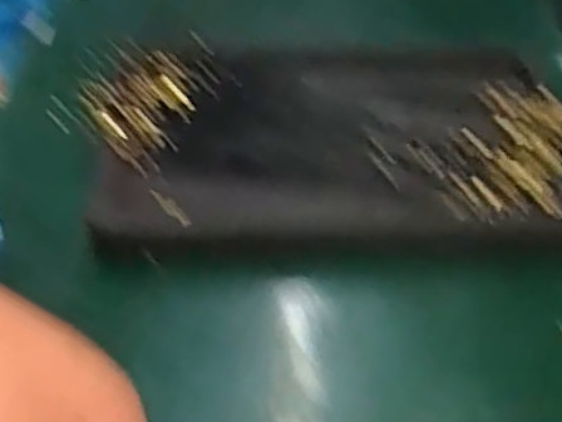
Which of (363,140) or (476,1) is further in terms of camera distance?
(476,1)

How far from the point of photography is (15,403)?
20.4 cm

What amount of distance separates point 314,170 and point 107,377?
0.170 m

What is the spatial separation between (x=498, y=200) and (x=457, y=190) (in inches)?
0.78

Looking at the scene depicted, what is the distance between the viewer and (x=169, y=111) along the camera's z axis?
0.391 meters

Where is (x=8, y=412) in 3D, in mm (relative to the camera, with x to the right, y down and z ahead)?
(-75, 55, 202)

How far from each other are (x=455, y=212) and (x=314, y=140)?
81 mm

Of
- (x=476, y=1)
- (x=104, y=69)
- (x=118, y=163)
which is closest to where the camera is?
(x=118, y=163)

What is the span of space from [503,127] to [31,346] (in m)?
0.248

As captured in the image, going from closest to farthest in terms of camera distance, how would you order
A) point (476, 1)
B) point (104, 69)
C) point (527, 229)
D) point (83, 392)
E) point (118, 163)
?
1. point (83, 392)
2. point (527, 229)
3. point (118, 163)
4. point (104, 69)
5. point (476, 1)

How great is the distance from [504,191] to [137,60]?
0.211 meters

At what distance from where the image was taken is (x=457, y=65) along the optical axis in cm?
42.1

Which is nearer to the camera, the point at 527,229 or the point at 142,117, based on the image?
the point at 527,229

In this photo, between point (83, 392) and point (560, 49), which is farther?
point (560, 49)

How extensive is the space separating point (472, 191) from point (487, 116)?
47 millimetres

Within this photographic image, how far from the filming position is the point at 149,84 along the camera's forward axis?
40.0 cm

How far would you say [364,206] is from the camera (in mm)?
346

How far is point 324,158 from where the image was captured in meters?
0.367

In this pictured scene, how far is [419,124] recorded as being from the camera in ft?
1.258

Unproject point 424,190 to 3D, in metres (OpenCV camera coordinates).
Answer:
(0.069, -0.010, 0.355)

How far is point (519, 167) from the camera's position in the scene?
352mm

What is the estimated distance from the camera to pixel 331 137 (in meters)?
0.376

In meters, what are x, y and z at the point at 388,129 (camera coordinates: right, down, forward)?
(0.055, -0.042, 0.383)
